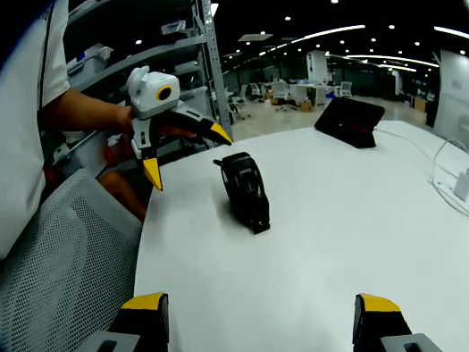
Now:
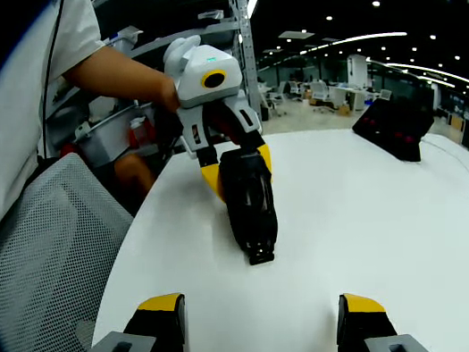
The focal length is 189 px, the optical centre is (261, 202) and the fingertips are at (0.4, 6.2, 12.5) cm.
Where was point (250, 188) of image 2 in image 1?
[248, 179]
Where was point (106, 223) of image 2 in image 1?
[120, 229]
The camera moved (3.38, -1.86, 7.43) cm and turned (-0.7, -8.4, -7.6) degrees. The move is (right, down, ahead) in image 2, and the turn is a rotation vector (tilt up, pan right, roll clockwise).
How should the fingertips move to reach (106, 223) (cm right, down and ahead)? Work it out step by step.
In image 1: (120, 229)
Lens distortion: too large to triangulate
Depth: about 22.3 cm
Right of the camera: about -24.3 cm
Down from the camera: about 3.3 cm
From the fingertips = (right, down, depth) - fingertips = (-24.3, 3.3, 22.3) - (0.4, 6.2, 12.5) = (-24.7, -2.9, 9.8) cm
Between the fingers? no
